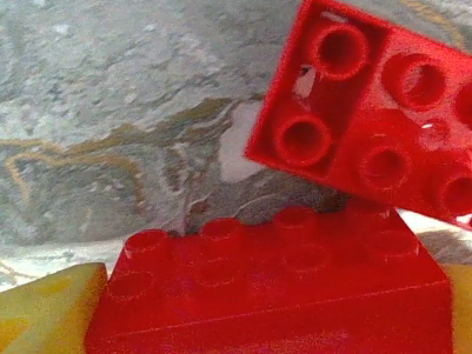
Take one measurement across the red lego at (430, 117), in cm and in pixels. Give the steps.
True size ~ 3.1 cm
Edge pixels: (397, 206), (457, 50)
Size in pixels = sqrt((457 - 397)**2 + (206 - 50)**2) = 167 px
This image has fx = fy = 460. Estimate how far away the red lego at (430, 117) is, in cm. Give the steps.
Depth = focal length * true size / size in pixels = 460 * 3.1 / 167 = 8.5 cm
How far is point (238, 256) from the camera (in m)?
0.09
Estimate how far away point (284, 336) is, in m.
0.08
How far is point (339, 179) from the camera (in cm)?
8.6
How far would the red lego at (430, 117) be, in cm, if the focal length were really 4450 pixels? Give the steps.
Depth = focal length * true size / size in pixels = 4450 * 3.1 / 167 = 82.6 cm
